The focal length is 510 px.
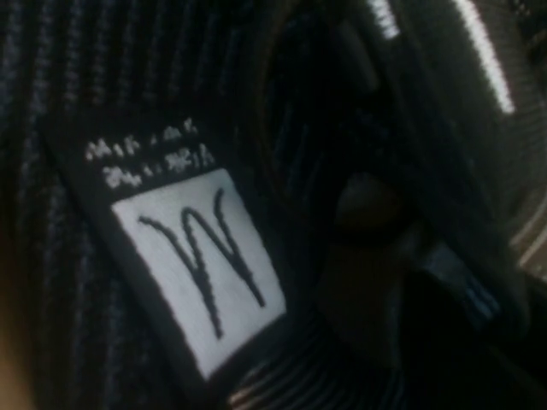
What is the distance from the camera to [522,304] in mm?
87
